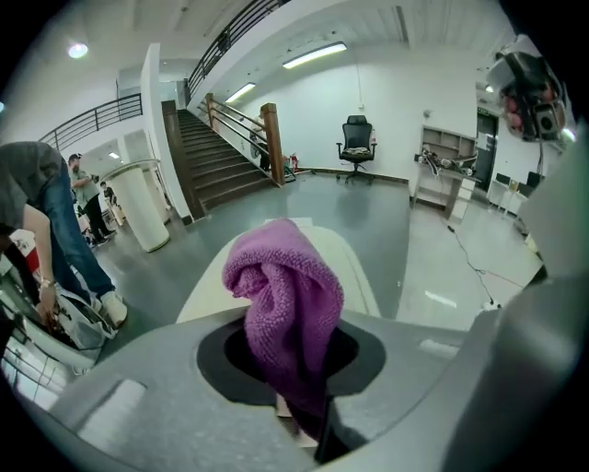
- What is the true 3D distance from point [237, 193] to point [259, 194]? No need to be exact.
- 1 ft
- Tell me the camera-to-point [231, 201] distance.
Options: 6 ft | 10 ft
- 6 ft
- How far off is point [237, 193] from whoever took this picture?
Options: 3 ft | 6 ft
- 6 ft
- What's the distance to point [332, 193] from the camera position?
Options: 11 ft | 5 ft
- 5 ft
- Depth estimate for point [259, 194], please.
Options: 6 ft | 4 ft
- 6 ft
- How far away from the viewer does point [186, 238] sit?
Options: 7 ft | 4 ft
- 4 ft
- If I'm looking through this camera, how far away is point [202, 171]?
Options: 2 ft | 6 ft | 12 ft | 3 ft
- 6 ft
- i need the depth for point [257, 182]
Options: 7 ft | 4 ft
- 7 ft
